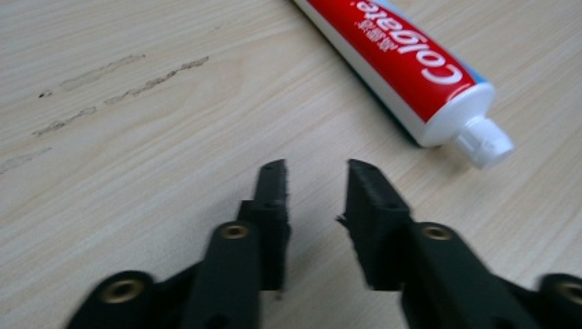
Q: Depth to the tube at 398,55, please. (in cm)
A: 13.7 centimetres.
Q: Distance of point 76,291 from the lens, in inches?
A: 4.4 inches.
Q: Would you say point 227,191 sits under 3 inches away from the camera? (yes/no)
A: No.
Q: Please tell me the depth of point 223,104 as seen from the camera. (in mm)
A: 158 millimetres.
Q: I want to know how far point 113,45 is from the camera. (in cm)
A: 17.6 centimetres.
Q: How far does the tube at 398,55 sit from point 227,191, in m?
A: 0.100 metres.
